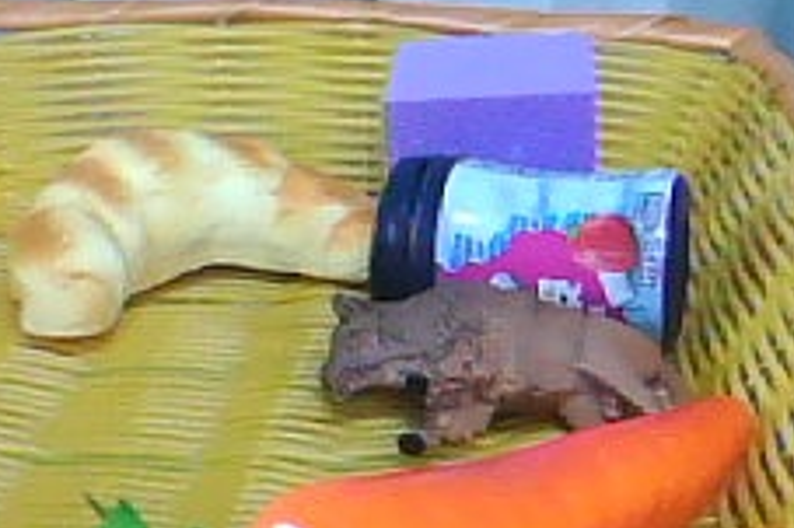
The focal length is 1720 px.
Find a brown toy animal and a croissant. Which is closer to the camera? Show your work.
Brown toy animal: pixel (477, 347), depth ≈ 39.5 cm
Croissant: pixel (152, 208), depth ≈ 47.1 cm
Comparison: 39.5 < 47.1
Closer: brown toy animal
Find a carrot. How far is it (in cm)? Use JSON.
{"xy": [592, 501], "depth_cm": 32.3}
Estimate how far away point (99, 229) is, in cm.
45.5
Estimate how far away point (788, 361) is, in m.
0.382
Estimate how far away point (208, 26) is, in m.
0.561
